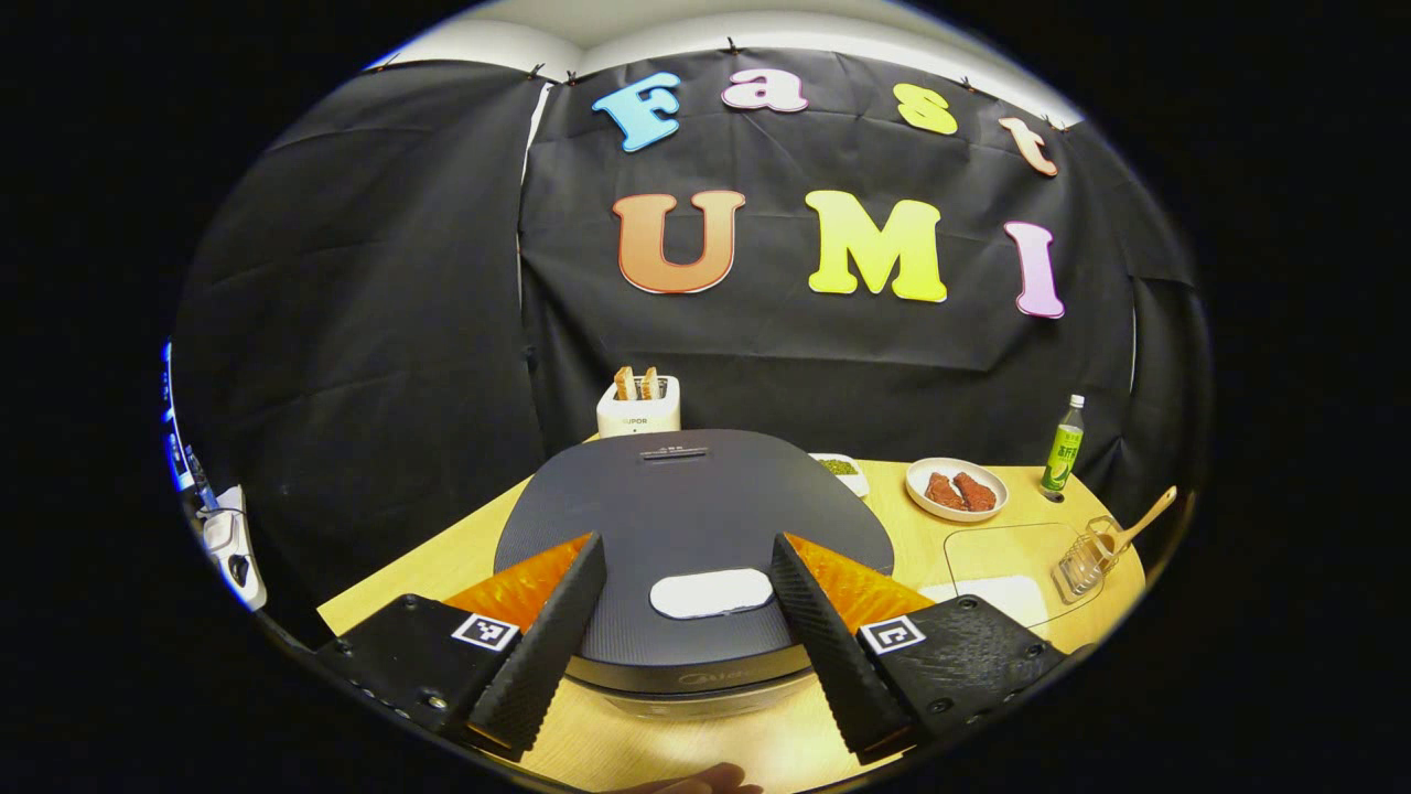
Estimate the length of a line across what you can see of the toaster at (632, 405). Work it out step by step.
Real size ≈ 12.7 cm
Opposite edges: (597, 409), (679, 401)
Size in pixels = √((679 − 597)² + (409 − 401)²) = 82 px
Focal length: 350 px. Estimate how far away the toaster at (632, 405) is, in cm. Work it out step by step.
Distance = focal length × real size / size in pixels = 350 × 12.7 / 82 = 54.2 cm
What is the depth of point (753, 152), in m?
0.643
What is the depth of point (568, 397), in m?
0.913
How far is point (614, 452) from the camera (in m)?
0.266
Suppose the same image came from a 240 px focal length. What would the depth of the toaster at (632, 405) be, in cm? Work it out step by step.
Distance = focal length × real size / size in pixels = 240 × 12.7 / 82 = 37.2 cm
